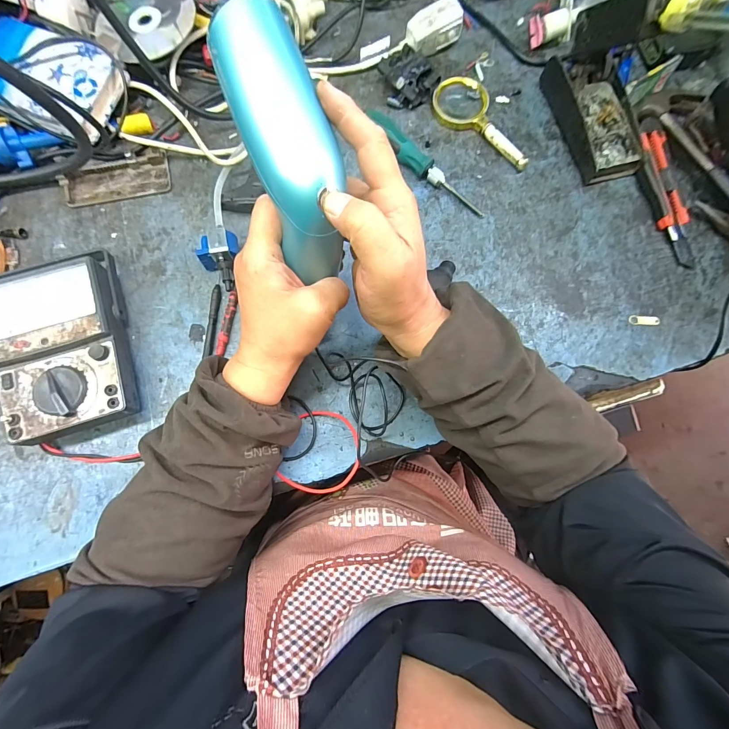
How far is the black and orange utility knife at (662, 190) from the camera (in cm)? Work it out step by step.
Opposite edges: (643, 130), (686, 268)
True size across the view ≈ 17.4 cm
Apparent size = sqrt((686 - 643)^2 + (268 - 130)^2) = 145 px
Focal length ≈ 350 px
Depth = focal length * true size / apparent size = 350 * 17.4 / 145 = 42.0 cm
